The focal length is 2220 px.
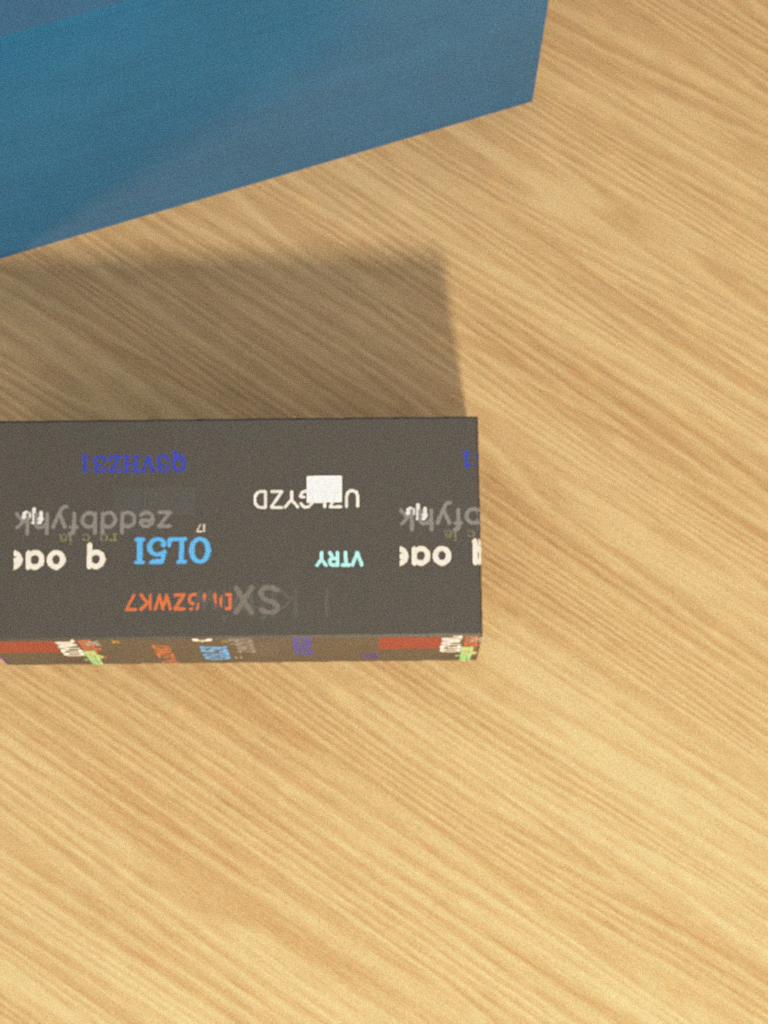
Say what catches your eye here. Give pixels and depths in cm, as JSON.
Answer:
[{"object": "box", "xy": [240, 540], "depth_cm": 76.3}]

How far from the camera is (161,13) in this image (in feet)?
2.277

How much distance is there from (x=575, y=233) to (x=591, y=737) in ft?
0.631

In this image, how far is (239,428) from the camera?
0.772 m

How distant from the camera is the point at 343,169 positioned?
84.8cm

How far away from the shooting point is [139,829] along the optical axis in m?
0.789

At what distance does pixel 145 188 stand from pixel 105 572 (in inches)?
6.00

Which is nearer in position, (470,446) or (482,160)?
(470,446)

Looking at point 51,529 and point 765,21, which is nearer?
point 51,529

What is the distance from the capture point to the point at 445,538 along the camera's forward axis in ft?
2.504

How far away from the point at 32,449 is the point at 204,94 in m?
0.136

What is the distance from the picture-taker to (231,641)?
761 mm

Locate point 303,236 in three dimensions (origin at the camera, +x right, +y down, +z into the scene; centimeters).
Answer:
(-3.1, -10.5, 84.2)

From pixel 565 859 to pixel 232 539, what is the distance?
165 mm

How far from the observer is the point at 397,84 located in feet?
2.628

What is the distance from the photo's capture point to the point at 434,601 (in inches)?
29.84

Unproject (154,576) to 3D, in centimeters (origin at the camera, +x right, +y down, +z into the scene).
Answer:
(-7.9, 2.2, 76.0)
